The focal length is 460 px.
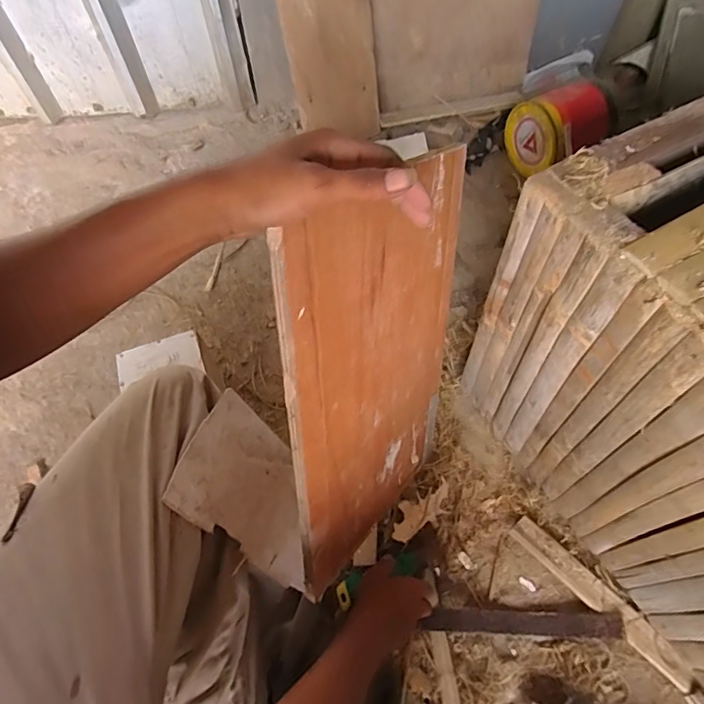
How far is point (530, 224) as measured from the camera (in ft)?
1.46

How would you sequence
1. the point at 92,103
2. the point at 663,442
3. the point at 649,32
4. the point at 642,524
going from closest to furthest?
the point at 663,442
the point at 642,524
the point at 649,32
the point at 92,103

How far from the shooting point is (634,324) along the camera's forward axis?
38.6 centimetres

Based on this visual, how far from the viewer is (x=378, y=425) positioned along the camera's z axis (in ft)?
1.73

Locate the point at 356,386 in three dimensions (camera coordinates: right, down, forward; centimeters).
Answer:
(0.4, 3.4, 45.9)

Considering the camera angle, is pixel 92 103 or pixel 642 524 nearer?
pixel 642 524

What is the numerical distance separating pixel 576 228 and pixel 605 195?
43 millimetres

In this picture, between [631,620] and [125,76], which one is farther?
[125,76]

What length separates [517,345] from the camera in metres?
0.56

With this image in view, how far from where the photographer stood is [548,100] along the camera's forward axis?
92.9 cm

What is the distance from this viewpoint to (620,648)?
587 millimetres

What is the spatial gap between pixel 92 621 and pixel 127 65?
1219mm

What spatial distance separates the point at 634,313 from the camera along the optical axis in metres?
0.38

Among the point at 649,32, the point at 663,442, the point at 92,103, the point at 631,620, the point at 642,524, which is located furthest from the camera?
the point at 92,103

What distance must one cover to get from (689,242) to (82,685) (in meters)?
0.59

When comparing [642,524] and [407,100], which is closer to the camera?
[642,524]

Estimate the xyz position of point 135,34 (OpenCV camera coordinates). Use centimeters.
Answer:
(-50.1, -73.5, 107.1)

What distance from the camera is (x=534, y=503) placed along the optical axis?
26.60 inches

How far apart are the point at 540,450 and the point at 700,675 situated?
0.30 metres

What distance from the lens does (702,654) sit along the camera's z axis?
0.52 metres

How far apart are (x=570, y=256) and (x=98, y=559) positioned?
513mm

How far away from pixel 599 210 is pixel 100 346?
0.85 meters

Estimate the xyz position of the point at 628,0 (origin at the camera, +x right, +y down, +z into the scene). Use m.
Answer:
(0.625, -0.794, 1.045)
